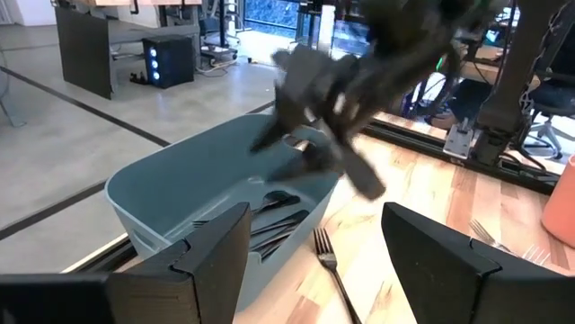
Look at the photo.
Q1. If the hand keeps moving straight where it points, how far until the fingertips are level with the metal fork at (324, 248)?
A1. That'd be 236 millimeters.

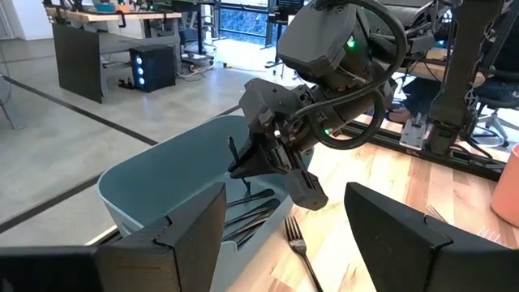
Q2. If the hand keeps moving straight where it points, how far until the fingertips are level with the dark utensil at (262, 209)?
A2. That'd be 277 millimeters.

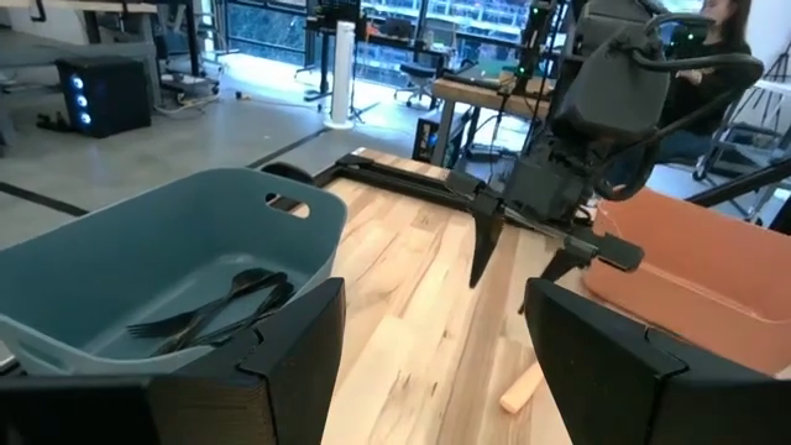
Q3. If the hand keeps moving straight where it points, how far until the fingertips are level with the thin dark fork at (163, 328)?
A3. That'd be 235 millimeters.

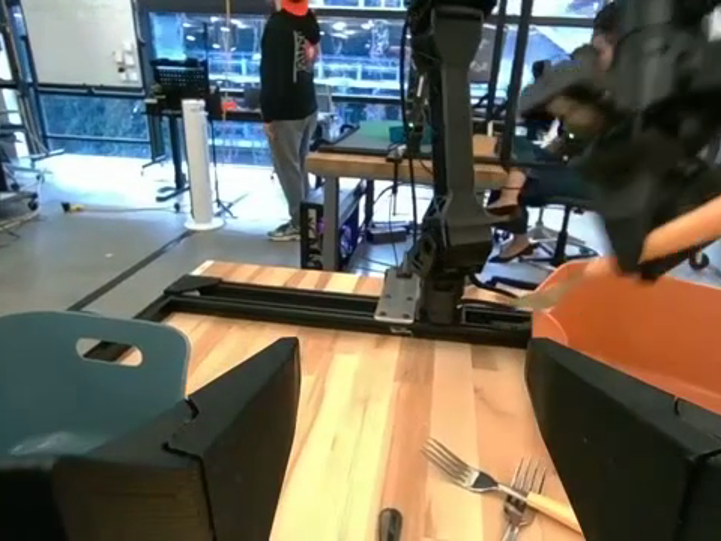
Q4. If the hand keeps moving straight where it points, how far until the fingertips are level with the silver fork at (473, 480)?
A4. That'd be 220 millimeters.

